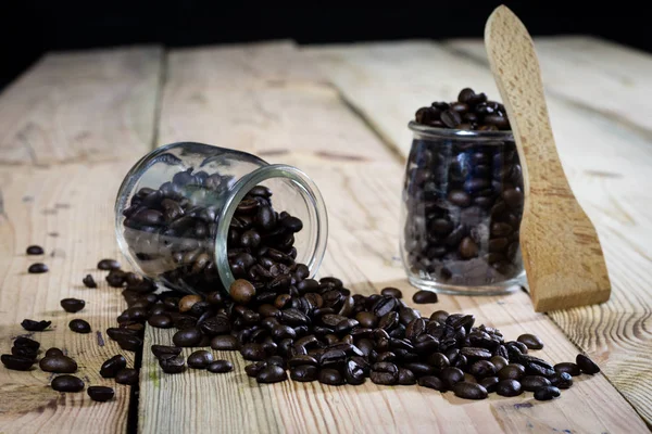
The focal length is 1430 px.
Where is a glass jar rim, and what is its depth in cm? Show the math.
Pixel: (459, 132)
Opposite edges: (408, 127), (513, 137)
Size in pixels = sqrt((513 - 408)**2 + (137 - 127)**2) = 105 px
True size ~ 5.2 cm
Distance = focal length * true size / size in pixels = 1430 * 5.2 / 105 = 70.8 cm
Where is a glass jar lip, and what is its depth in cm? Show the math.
Pixel: (245, 189)
Opposite edges: (214, 244), (320, 192)
Size in pixels = sqrt((320 - 214)**2 + (244 - 192)**2) = 118 px
True size ~ 5.4 cm
Distance = focal length * true size / size in pixels = 1430 * 5.4 / 118 = 65.4 cm
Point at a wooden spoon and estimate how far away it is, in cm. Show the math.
Pixel: (543, 179)
Opposite edges: (500, 8), (576, 305)
Size in pixels = sqrt((576 - 500)**2 + (305 - 8)**2) = 307 px
True size ~ 15.0 cm
Distance = focal length * true size / size in pixels = 1430 * 15.0 / 307 = 69.9 cm
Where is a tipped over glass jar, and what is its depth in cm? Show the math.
Pixel: (220, 218)
Opposite edges: (115, 207), (326, 231)
Size in pixels = sqrt((326 - 115)**2 + (231 - 207)**2) = 212 px
True size ~ 10.0 cm
Distance = focal length * true size / size in pixels = 1430 * 10.0 / 212 = 67.5 cm
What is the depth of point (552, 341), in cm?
65.4
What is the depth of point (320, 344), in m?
0.632
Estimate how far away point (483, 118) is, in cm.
70.5
